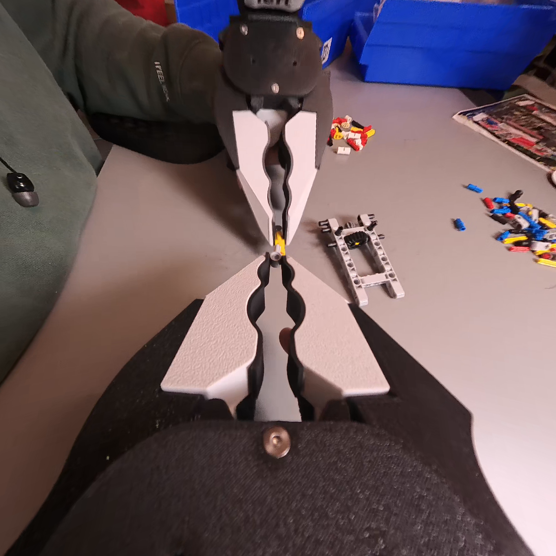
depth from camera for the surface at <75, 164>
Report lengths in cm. I'd say 22.5 centimetres.
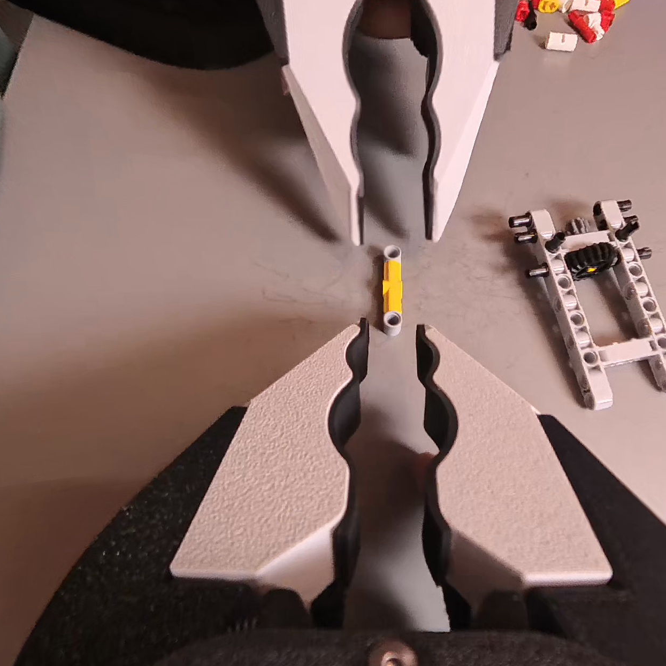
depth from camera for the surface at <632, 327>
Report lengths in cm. I'd say 16.6 centimetres.
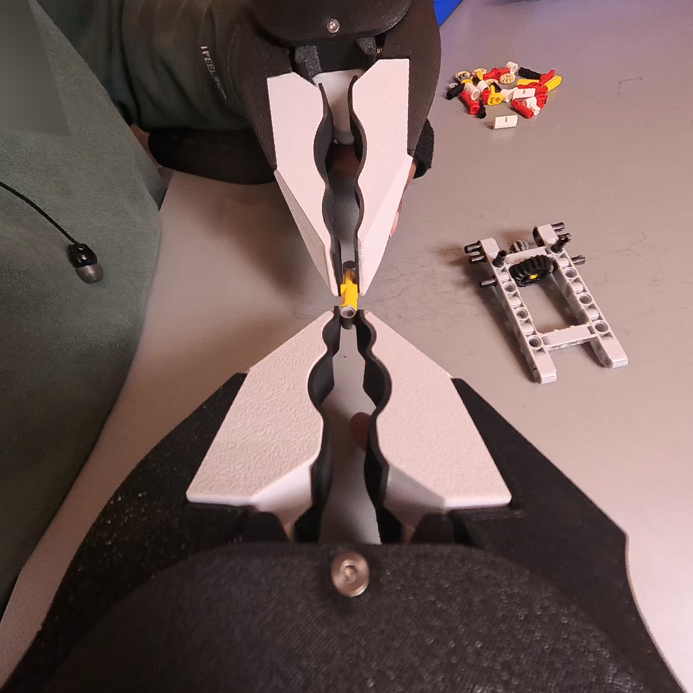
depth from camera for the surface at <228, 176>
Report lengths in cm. I'd say 28.5 centimetres.
